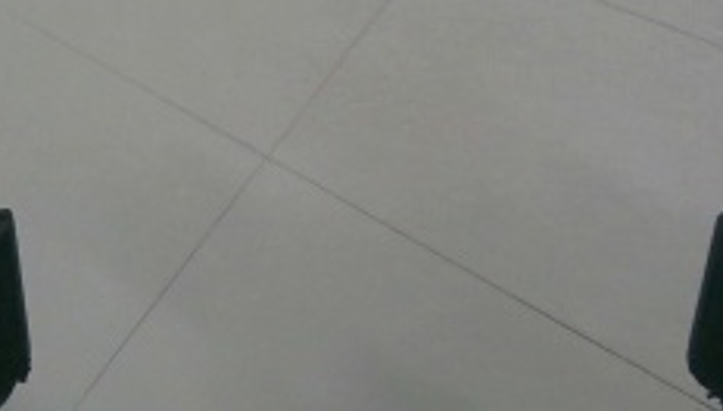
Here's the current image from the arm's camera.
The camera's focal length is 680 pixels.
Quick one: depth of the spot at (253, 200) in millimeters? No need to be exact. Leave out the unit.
186
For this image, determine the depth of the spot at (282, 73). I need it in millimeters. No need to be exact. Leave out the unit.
203
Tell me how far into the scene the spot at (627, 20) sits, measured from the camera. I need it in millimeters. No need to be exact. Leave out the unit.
203
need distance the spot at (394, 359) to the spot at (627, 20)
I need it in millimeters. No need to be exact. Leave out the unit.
119
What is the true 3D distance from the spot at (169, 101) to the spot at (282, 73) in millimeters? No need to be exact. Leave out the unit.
35
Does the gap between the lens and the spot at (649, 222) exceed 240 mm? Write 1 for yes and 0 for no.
0
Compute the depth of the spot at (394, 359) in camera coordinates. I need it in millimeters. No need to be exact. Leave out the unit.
167
